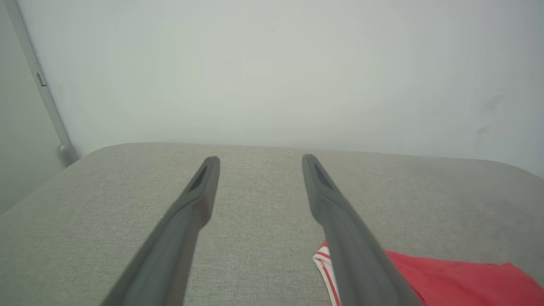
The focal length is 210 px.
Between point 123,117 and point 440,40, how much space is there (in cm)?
97.2

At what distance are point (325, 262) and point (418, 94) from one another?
2.058 ft

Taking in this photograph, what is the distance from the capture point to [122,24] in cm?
53.9

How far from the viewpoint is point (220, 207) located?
1.009 feet

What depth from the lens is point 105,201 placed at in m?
0.308

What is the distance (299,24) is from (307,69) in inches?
4.68

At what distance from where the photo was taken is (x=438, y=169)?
446mm

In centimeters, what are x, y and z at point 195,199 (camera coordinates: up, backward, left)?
(-1.9, -7.5, 2.7)

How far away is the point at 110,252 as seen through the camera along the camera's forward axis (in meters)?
0.236

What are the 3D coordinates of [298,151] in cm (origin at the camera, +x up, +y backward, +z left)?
(-1.4, -48.9, -6.5)

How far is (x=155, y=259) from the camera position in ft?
0.181

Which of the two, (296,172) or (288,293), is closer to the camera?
(288,293)

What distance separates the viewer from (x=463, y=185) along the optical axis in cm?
39.5

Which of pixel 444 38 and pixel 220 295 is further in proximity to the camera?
pixel 444 38

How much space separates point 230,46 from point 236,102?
15.7cm

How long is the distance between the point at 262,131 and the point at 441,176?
474 mm

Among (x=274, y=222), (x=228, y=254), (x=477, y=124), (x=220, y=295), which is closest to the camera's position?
(x=220, y=295)

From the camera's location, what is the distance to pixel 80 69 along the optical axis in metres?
0.592

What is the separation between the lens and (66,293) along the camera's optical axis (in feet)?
0.635

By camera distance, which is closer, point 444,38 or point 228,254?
point 228,254

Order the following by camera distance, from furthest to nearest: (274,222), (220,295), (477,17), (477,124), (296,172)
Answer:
(477,124) > (477,17) > (296,172) > (274,222) > (220,295)

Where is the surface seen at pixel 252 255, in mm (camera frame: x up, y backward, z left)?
(-130, -244, 22)

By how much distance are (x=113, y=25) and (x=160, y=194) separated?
0.513 metres
